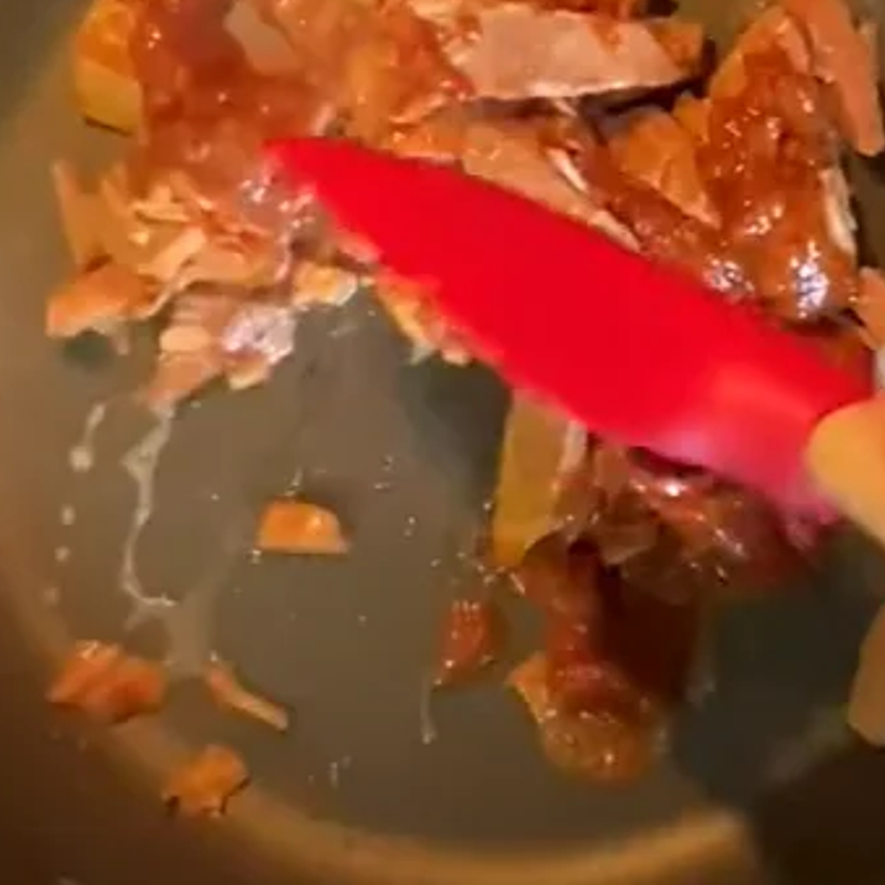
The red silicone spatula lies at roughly 21 inches from the camera.
